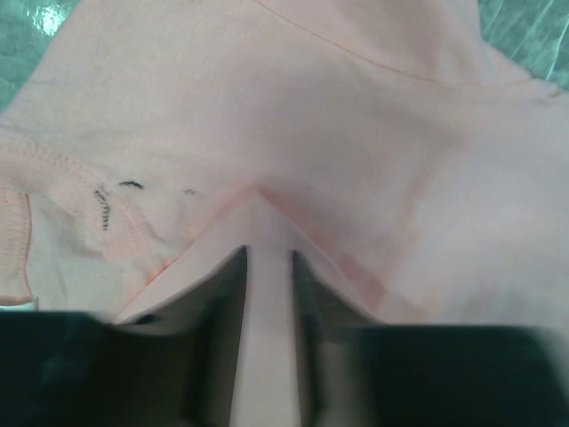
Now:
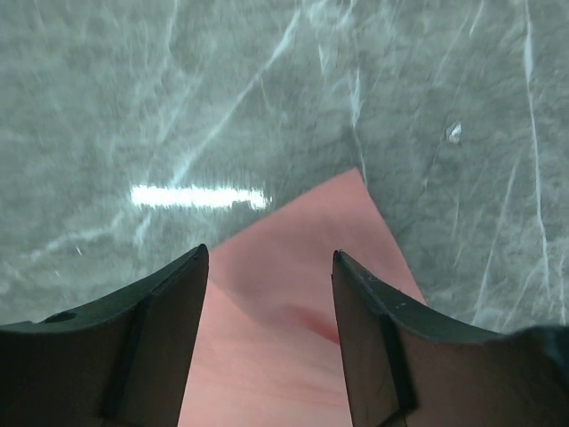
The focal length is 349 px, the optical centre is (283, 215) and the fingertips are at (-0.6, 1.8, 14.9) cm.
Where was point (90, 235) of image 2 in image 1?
out of view
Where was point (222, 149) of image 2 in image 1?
out of view
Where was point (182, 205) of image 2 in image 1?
out of view
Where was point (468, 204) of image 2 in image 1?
[515, 1]
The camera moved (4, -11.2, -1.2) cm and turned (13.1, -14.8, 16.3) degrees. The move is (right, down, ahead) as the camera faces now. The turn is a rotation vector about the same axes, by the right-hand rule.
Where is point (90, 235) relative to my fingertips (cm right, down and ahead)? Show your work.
Same point in image 1: out of view, so can't triangulate
Estimated depth ~ 20.4 cm
Right of the camera = (x - centre x) * depth / focal length = (90 - 283) * 20.4 / 349 = -11.3 cm
Down from the camera = (y - centre y) * depth / focal length = (235 - 215) * 20.4 / 349 = 1.2 cm
From the fingertips = (right, down, depth) - fingertips = (-11.3, 1.2, 20.4) - (-0.6, 1.8, 14.9) = (-10.7, -0.6, 5.5) cm
Would the fingertips close on that exact spot? no
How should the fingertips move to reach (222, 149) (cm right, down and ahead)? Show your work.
Same point in image 1: out of view, so can't triangulate
Estimated depth ~ 19.9 cm
Right of the camera = (x - centre x) * depth / focal length = (222 - 283) * 19.9 / 349 = -3.5 cm
Down from the camera = (y - centre y) * depth / focal length = (149 - 215) * 19.9 / 349 = -3.8 cm
From the fingertips = (right, down, depth) - fingertips = (-3.5, -3.8, 19.9) - (-0.6, 1.8, 14.9) = (-2.9, -5.6, 5.0) cm
Would the fingertips close on that exact spot? no
